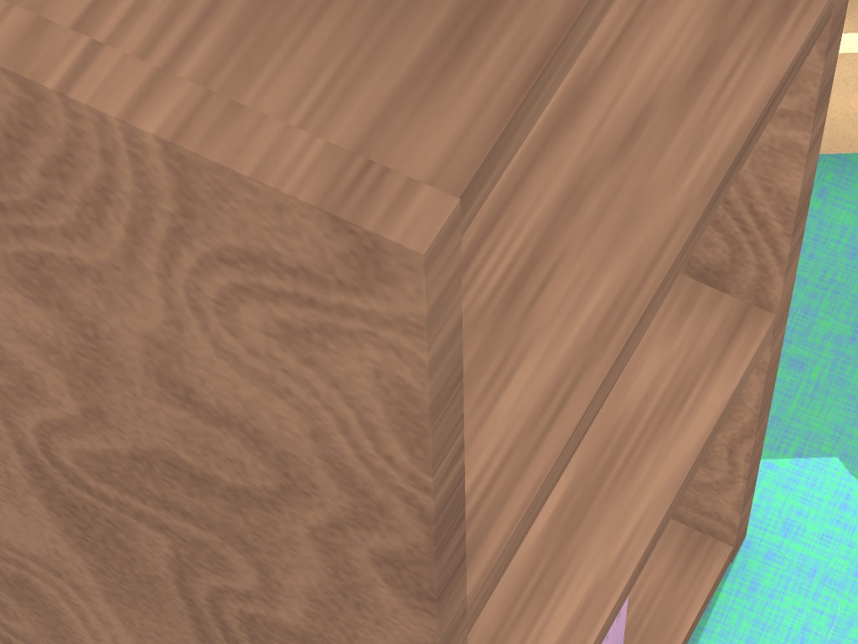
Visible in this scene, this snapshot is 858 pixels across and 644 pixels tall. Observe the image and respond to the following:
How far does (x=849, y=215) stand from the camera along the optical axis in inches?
44.46

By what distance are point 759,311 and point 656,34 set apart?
0.612 ft

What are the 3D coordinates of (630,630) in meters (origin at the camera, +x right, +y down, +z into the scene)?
(0.082, 0.125, 1.005)

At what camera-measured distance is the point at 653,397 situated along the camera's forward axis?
0.86m

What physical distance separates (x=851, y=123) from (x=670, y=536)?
226 mm

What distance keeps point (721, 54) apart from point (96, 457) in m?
0.22

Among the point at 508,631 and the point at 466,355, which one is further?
the point at 508,631

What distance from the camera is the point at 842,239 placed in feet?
3.68

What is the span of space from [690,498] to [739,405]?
3.45 inches

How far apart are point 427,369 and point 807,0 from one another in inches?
10.72

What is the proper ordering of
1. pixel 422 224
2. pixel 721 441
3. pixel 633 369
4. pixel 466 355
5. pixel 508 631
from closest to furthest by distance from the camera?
pixel 422 224, pixel 466 355, pixel 508 631, pixel 633 369, pixel 721 441

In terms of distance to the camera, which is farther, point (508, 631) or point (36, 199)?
point (508, 631)

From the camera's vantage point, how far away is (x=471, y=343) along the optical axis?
0.66 m

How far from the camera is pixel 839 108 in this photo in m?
1.12

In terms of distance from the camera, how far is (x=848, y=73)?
1.10m

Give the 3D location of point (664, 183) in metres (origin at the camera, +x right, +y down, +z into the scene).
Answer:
(0.065, -0.038, 0.685)

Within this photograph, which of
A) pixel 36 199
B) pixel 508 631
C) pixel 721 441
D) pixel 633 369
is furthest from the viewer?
pixel 721 441

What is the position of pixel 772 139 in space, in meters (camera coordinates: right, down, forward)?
(0.110, -0.059, 0.794)

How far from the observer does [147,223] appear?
50.4cm

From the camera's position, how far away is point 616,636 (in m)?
0.97

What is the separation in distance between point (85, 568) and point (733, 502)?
14.84 inches

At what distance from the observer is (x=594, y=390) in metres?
0.65
